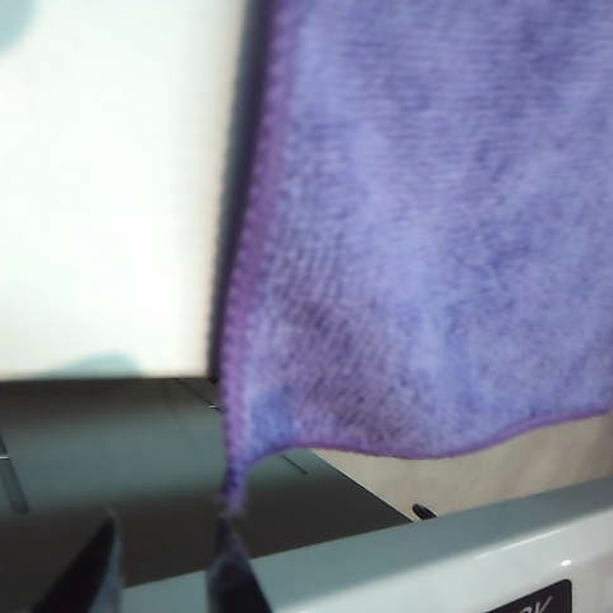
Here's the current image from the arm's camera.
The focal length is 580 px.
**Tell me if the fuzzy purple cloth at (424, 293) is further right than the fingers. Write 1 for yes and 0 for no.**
1

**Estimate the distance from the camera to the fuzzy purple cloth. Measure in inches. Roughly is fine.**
Around 4 in

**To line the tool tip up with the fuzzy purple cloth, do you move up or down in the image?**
Up

